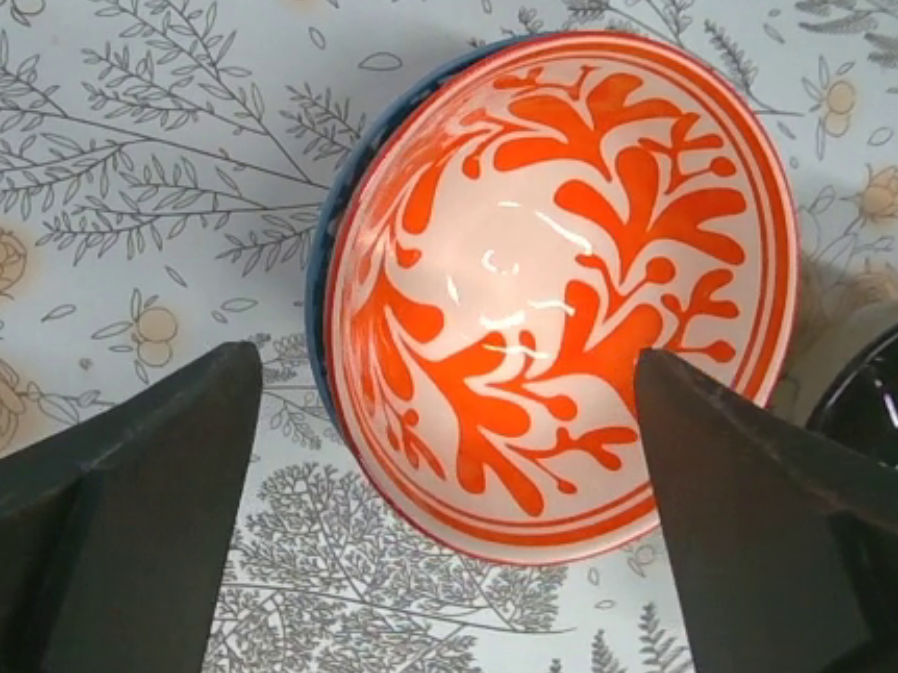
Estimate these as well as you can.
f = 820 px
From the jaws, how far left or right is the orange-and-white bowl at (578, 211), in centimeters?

3.4 right

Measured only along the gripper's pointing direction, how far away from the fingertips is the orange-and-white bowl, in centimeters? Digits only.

6.7

